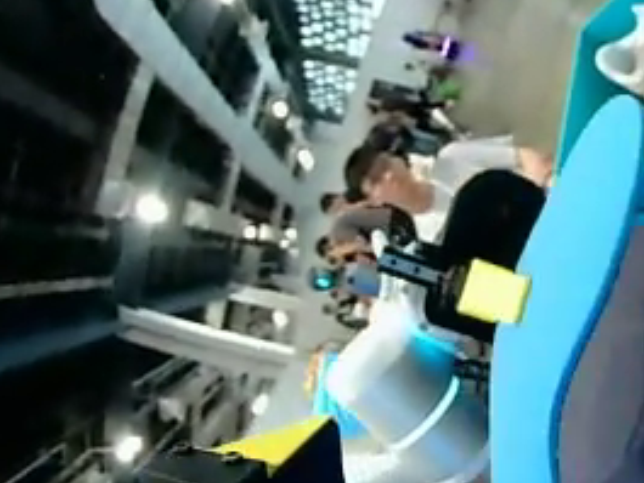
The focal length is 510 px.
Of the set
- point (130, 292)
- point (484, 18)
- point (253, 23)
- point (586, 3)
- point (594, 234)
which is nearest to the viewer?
point (594, 234)

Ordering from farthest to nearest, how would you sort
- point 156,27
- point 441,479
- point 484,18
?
1. point 484,18
2. point 156,27
3. point 441,479

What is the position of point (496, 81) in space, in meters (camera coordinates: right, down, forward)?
(1.845, -1.792, 5.215)

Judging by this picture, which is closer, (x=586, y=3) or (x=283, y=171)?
(x=586, y=3)

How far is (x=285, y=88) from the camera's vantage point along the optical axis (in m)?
7.941

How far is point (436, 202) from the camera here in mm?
1811

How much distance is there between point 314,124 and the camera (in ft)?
26.511

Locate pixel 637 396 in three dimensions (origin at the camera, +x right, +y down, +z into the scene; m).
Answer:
(0.397, 0.211, 0.551)

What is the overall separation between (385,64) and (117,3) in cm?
401.9

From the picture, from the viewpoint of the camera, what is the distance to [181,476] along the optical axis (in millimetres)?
82

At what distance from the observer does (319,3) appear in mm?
7410

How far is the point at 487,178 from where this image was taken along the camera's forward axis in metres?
0.323

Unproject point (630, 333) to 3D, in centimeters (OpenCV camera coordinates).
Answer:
(41.7, 13.3, 60.3)

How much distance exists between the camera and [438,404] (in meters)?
0.449

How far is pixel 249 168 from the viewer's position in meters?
7.917

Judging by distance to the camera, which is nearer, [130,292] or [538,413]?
[538,413]

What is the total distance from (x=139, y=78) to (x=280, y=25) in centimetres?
272.6

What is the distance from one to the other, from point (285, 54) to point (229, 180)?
2139 millimetres

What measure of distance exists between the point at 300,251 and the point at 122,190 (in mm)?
2850

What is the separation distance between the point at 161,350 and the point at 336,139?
12.986 ft

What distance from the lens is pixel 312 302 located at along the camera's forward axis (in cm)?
736.5

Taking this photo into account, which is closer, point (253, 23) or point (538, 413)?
point (538, 413)

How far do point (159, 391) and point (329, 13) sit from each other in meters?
6.105
